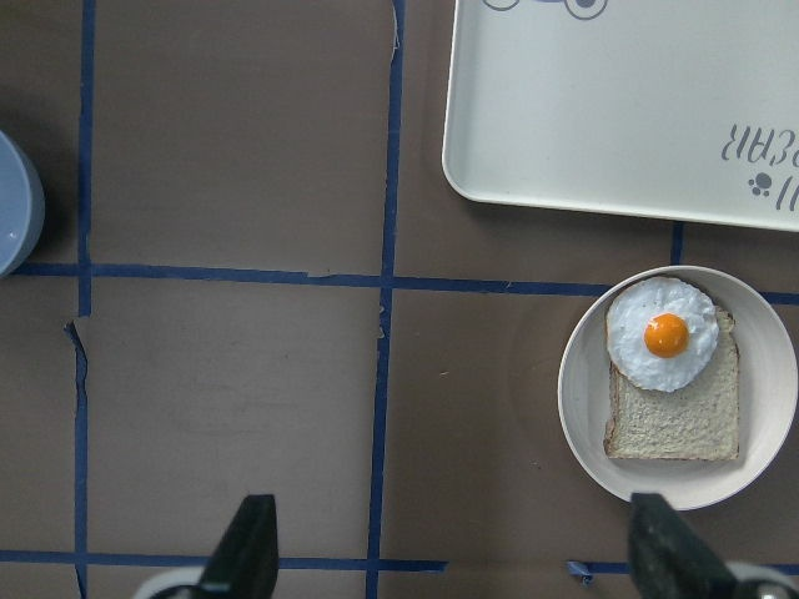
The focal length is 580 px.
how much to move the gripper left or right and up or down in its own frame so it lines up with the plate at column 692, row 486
22.5 cm to the right, 13.1 cm down

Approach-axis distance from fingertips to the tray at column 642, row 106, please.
33.5 cm

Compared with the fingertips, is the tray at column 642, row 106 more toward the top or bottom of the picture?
Top

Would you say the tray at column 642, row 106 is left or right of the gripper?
Right

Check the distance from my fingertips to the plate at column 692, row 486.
40.3 cm

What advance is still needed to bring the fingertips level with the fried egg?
29.7 cm

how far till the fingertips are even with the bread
30.6 cm

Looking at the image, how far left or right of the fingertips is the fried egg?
18.8 cm to the right

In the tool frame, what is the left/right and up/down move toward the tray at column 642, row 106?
18.0 cm to the right, 18.0 cm up

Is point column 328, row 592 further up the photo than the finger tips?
No

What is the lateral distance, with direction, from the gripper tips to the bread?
21.9 cm to the right

